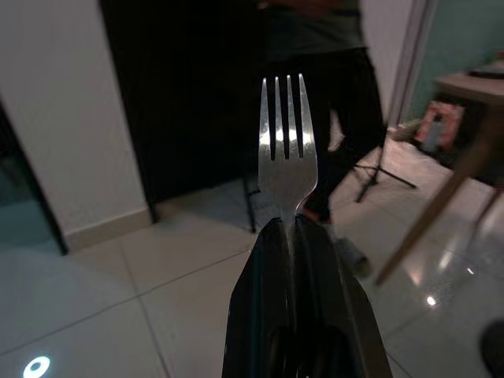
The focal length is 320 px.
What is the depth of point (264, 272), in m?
0.07
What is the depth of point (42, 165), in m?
1.03
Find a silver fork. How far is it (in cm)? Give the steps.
Position in the image: (287, 180)
Endpoints: (258, 156), (316, 156)
Apparent span = 316 - 258 = 58 px
True span ~ 2.2 cm
Depth = focal length * true span / apparent span = 320 * 2.2 / 58 = 12.1 cm
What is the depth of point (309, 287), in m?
0.07
